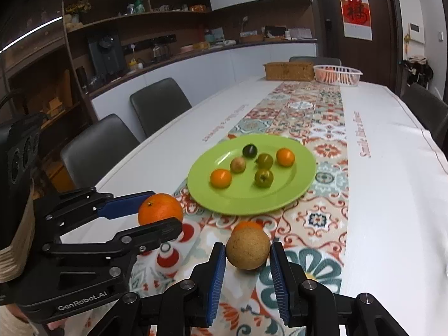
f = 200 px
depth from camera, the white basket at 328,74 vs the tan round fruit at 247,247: farther
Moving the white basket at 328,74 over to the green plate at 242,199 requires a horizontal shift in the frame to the left.
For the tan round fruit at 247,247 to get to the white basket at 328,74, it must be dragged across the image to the right.
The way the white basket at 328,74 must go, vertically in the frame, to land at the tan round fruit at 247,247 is down.
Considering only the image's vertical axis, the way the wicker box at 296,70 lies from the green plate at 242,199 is up.
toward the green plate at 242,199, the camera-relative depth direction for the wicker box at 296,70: closer
